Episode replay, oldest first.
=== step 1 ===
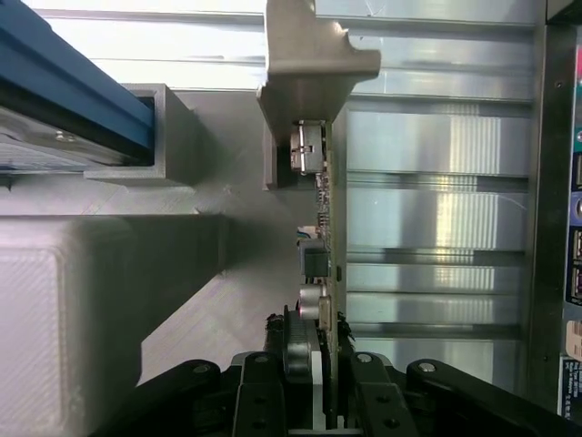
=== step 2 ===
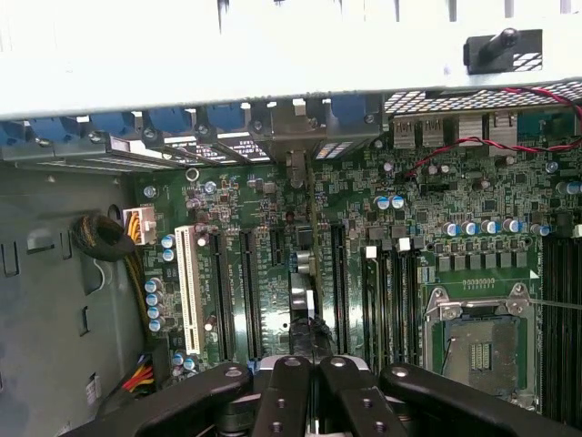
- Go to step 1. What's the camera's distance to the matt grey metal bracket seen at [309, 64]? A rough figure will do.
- 0.07 m
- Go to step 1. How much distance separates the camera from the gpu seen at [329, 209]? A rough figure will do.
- 0.12 m
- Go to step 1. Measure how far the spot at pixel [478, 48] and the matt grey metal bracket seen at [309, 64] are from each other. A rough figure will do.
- 0.16 m
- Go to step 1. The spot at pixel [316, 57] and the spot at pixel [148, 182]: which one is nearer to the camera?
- the spot at pixel [316, 57]
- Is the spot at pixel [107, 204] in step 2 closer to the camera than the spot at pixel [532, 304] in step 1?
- nope
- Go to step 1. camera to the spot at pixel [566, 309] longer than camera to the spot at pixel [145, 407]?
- yep
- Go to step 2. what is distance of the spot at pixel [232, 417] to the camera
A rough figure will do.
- 0.09 m
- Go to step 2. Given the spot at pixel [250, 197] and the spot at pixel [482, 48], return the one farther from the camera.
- the spot at pixel [250, 197]
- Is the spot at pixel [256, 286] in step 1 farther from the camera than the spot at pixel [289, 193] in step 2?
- nope
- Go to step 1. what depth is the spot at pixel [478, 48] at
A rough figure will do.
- 0.19 m
